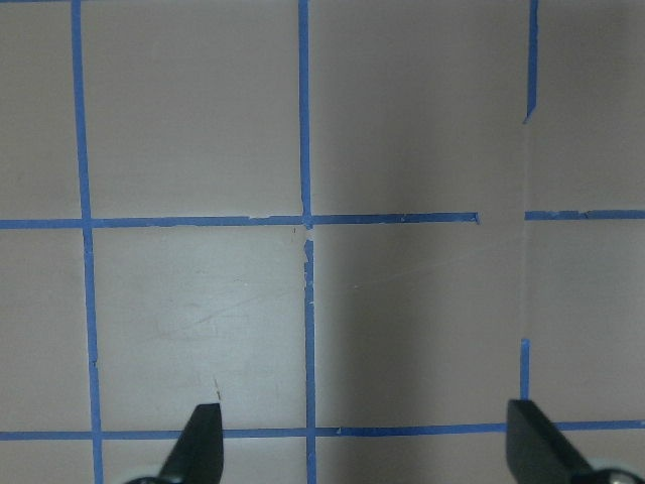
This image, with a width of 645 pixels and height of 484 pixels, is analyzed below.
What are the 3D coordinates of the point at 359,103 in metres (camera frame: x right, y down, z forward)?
(0.036, -0.149, 0.495)

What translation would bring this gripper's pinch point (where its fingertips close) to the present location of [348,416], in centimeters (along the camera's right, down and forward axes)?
(1.3, 13.6, 36.2)

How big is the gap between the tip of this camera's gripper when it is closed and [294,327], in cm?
35.8

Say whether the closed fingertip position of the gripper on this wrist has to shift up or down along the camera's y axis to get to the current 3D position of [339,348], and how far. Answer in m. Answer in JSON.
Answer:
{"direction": "down", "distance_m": 0.058}

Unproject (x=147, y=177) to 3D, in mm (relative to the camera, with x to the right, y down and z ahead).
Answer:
(-190, -70, 499)

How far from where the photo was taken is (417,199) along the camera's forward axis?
504 mm

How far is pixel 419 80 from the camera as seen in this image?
494 mm

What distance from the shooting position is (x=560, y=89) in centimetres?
49.6

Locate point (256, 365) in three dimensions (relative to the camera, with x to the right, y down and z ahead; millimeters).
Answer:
(-76, 134, 517)

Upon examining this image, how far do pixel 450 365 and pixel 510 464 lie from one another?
1.282ft

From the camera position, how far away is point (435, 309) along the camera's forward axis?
0.513 m

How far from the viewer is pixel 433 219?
1.659 feet

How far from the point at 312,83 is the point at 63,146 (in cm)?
27.3

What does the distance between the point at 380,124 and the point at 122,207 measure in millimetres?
290

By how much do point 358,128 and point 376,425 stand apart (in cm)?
32.7

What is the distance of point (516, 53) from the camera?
1.616 ft

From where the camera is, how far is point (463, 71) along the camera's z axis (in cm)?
49.3

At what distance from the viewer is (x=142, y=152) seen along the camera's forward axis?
497 mm

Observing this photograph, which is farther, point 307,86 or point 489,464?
point 489,464

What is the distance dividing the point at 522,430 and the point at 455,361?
402 mm

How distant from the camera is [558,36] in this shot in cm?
49.1

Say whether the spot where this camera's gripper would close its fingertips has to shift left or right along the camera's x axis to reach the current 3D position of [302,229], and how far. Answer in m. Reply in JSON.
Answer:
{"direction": "left", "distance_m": 0.037}

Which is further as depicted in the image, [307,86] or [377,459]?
[377,459]

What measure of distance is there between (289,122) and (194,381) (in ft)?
0.991
